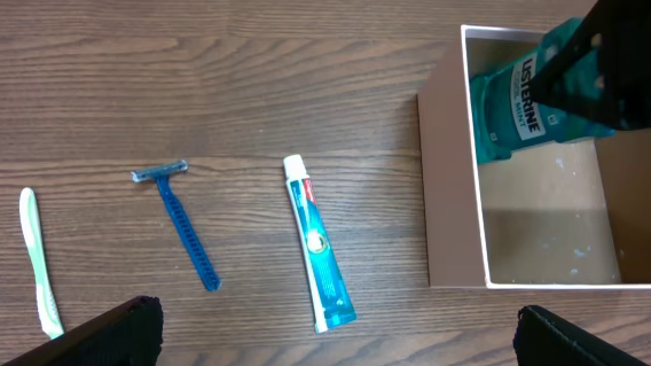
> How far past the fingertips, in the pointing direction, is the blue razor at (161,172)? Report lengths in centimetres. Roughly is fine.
21cm.
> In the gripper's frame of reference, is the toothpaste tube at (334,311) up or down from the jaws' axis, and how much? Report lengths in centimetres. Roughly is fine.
Down 15cm.
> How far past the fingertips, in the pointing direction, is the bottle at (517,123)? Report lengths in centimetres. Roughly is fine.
19cm.
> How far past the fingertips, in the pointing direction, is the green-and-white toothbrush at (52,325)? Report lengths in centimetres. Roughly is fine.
13cm.
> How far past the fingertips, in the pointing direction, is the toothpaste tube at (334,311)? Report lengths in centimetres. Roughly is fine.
15cm.
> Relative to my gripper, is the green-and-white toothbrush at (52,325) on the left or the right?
Left.
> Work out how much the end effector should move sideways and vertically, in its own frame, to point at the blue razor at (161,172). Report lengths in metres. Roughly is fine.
Left 0.14m, then down 0.05m.
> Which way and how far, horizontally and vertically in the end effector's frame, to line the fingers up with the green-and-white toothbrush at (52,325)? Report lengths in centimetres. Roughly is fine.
Left 21cm, then down 14cm.
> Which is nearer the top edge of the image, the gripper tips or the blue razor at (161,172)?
The blue razor at (161,172).
